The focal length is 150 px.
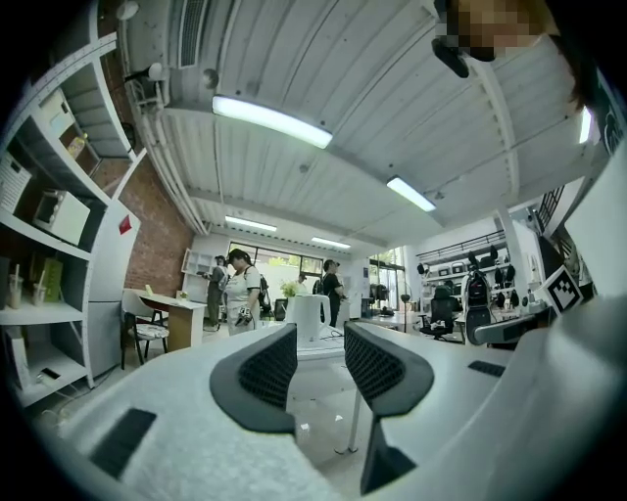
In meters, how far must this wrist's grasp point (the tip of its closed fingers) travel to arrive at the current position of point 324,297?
0.624

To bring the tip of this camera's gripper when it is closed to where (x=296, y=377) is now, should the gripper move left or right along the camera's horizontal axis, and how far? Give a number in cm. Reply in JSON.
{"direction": "left", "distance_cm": 7.7}

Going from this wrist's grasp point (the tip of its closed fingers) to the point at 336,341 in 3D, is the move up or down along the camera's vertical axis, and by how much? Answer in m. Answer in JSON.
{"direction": "down", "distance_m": 0.454}

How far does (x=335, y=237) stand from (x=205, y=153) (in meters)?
3.823

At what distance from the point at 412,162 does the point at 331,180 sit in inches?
51.84

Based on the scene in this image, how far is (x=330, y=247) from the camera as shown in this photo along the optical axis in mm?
5395

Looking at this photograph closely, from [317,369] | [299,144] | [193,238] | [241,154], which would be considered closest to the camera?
[317,369]

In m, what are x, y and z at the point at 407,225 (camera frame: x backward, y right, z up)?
(-3.514, 2.358, 0.658)

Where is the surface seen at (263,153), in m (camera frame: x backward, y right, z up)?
(-1.854, -0.788, 1.422)

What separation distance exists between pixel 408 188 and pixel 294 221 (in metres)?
2.422

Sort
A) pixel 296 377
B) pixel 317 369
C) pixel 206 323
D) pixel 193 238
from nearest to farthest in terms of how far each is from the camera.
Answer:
pixel 296 377 < pixel 317 369 < pixel 206 323 < pixel 193 238

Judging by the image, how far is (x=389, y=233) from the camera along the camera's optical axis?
4.029 m

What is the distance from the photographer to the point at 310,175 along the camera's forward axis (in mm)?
2287

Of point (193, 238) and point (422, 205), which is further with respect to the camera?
point (193, 238)

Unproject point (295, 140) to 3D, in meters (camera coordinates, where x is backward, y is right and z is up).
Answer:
(-1.515, -0.261, 1.317)

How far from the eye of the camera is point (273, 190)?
2.671m

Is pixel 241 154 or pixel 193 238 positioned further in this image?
pixel 193 238

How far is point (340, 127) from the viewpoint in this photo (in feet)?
4.826

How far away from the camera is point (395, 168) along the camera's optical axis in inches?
77.14

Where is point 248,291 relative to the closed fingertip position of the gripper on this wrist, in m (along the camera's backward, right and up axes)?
(-1.325, -0.727, -0.373)

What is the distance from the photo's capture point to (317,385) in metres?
0.357

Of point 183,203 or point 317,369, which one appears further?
point 183,203

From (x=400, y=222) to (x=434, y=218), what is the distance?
831mm

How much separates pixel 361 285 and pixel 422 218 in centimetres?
309.0

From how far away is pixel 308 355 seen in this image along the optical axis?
21.28 inches

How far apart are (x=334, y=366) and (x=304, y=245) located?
16.344ft

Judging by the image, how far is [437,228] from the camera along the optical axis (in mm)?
3313
